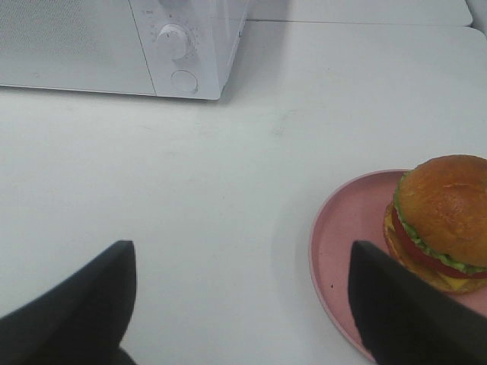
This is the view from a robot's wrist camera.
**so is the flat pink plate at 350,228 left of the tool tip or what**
no

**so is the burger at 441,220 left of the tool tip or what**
no

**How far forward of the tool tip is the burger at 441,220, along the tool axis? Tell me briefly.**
Approximately 0.166 metres.

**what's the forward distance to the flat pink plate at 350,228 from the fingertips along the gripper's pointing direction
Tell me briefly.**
0.245 metres ahead.

